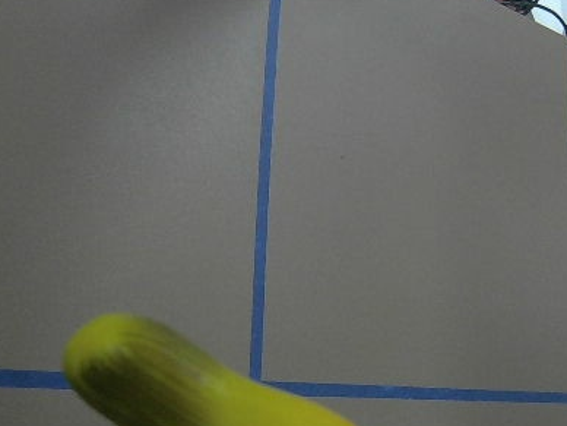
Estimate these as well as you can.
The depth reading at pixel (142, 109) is 46.7 cm.
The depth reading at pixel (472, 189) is 64.1 cm.
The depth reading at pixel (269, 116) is 52.5 cm.
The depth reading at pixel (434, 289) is 59.4 cm.
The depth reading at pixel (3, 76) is 42.0 cm.
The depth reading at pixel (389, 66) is 60.6 cm.
